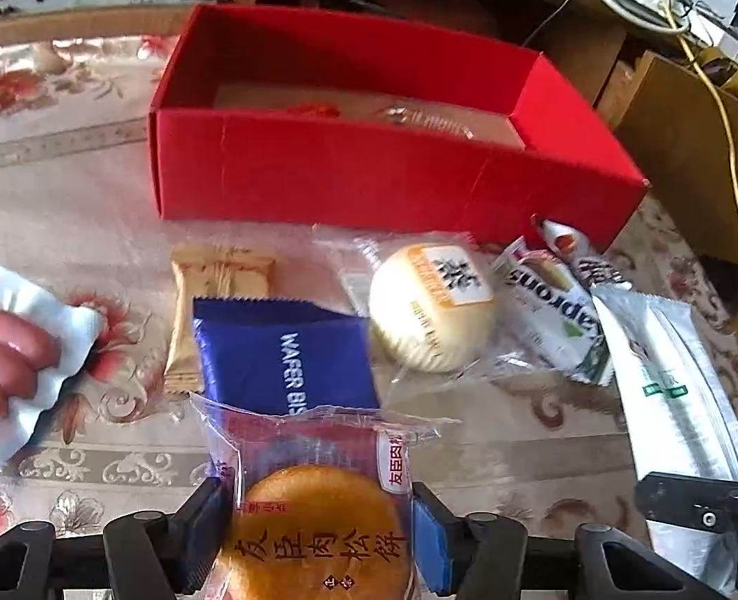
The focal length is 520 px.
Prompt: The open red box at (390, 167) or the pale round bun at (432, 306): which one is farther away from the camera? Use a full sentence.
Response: Given the open red box at (390, 167) and the pale round bun at (432, 306), the farther one from the lens is the open red box.

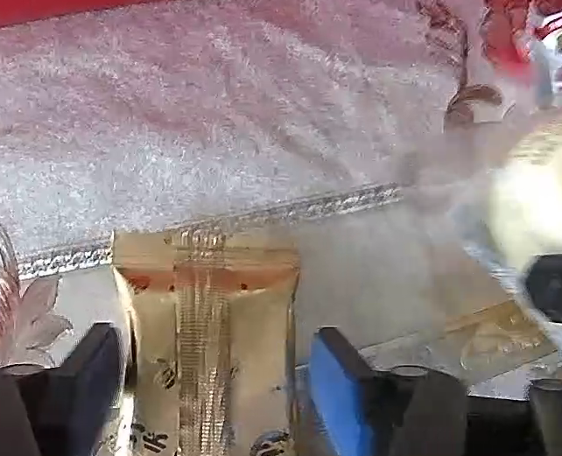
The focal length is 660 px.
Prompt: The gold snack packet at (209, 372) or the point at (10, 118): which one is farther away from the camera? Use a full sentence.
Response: Given the gold snack packet at (209, 372) and the point at (10, 118), the farther one from the lens is the point at (10, 118).

